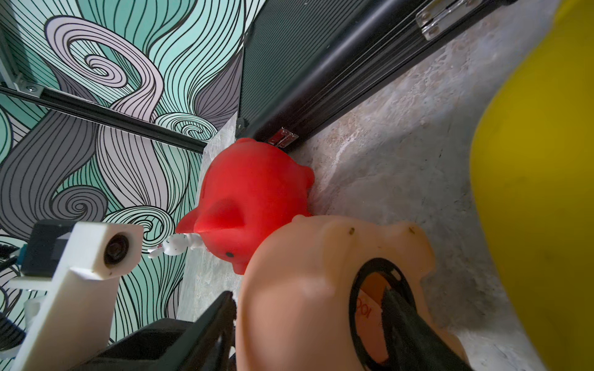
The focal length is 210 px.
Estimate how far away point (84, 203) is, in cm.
49.5
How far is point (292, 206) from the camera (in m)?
0.183
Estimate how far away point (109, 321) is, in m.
0.140
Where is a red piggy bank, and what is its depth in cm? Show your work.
Location: (251, 192)
Endpoints: (215, 255), (285, 153)
Size in pixels = sqrt((285 - 215)**2 + (255 - 153)**2) = 124 px
Real size ~ 10.6 cm
Distance from the camera = focal length * real size / size in pixels = 210 * 10.6 / 124 = 18.0 cm
